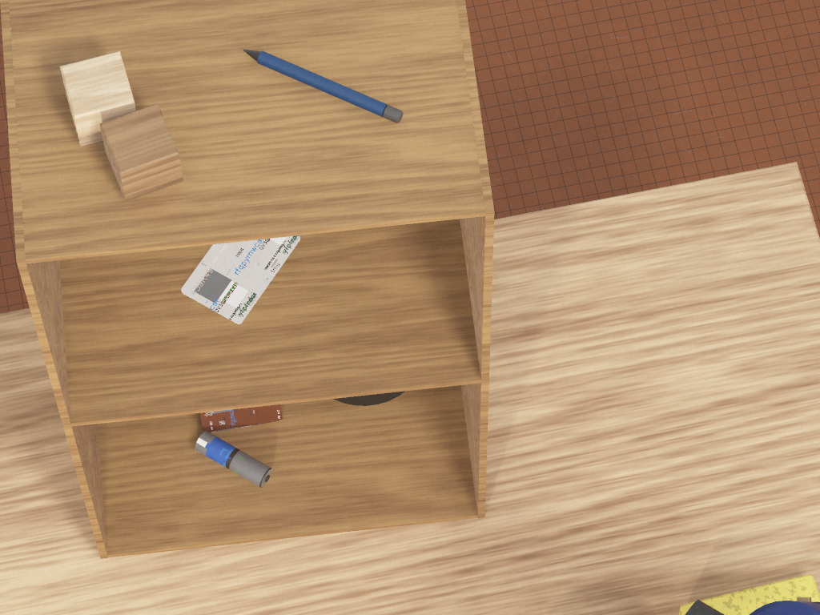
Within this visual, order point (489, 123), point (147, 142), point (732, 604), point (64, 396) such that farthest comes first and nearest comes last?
1. point (489, 123)
2. point (732, 604)
3. point (64, 396)
4. point (147, 142)

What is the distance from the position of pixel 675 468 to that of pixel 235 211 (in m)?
0.639

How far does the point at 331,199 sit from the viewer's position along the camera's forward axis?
6.682 feet

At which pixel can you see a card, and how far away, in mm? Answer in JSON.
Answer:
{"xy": [238, 275], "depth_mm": 2314}

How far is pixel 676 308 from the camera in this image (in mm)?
2604

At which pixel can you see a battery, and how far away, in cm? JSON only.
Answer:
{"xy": [233, 459], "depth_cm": 252.3}

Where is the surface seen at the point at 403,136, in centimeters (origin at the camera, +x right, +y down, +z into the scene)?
(-0.4, -11.4, 205.7)

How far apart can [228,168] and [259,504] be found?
541 millimetres

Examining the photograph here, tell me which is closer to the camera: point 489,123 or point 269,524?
point 269,524

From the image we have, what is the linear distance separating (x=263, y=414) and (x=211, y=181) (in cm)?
52.4

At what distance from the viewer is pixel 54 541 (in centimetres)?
251.9

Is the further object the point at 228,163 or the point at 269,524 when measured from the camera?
the point at 269,524

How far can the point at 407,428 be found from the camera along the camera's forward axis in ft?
8.375

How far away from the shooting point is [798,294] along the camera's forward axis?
8.559 feet

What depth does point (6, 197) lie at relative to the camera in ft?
11.427

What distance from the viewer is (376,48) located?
6.844 ft

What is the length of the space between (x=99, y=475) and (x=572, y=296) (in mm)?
427

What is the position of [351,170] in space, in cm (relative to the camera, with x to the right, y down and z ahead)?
(-3.9, -9.1, 204.6)

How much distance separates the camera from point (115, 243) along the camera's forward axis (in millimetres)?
2025
